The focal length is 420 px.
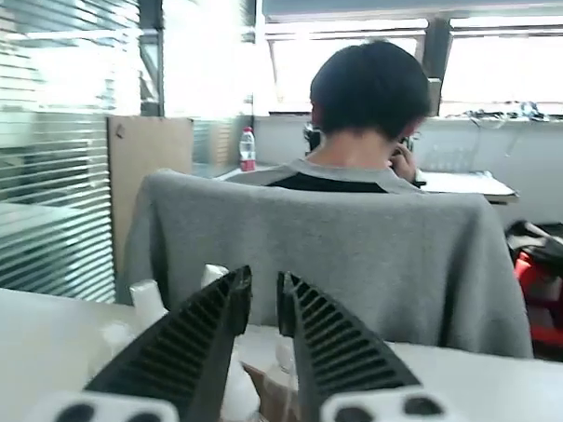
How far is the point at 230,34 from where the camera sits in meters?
1.53

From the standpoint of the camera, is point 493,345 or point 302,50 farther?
point 302,50

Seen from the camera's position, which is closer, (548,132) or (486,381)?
(486,381)

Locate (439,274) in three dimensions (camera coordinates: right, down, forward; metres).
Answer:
(0.191, 0.076, 0.516)

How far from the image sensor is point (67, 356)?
1.617 ft

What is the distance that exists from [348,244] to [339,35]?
155.4 cm

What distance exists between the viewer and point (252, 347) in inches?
20.06

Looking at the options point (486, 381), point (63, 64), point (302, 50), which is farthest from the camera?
point (302, 50)

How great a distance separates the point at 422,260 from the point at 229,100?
4.013 ft

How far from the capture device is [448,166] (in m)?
1.98

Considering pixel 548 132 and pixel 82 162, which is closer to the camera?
pixel 82 162

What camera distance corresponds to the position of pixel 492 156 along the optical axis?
1952 mm

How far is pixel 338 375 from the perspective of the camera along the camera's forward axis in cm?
8.8

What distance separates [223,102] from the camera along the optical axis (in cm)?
154.2

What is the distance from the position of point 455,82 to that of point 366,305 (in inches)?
67.15

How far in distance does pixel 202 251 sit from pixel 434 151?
166.7 cm

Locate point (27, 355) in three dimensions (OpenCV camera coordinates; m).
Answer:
(-0.300, 0.170, 0.494)

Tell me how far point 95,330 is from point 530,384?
20.00 inches

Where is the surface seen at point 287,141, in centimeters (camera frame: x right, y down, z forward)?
(2.4, -30.6, 184.5)

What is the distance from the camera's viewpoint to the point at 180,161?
1143 mm

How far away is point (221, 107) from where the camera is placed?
60.09 inches

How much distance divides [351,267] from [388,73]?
254mm

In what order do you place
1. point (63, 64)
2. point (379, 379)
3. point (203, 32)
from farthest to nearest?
point (203, 32), point (63, 64), point (379, 379)
